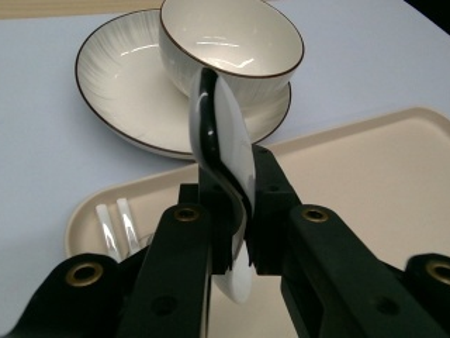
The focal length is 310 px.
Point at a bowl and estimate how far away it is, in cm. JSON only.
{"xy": [234, 37], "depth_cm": 28.0}
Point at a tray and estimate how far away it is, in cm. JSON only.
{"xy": [395, 169], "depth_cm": 28.2}
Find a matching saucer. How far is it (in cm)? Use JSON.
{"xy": [132, 96], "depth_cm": 26.6}
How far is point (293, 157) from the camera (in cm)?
26.4
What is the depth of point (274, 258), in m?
0.086
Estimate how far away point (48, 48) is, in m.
0.291
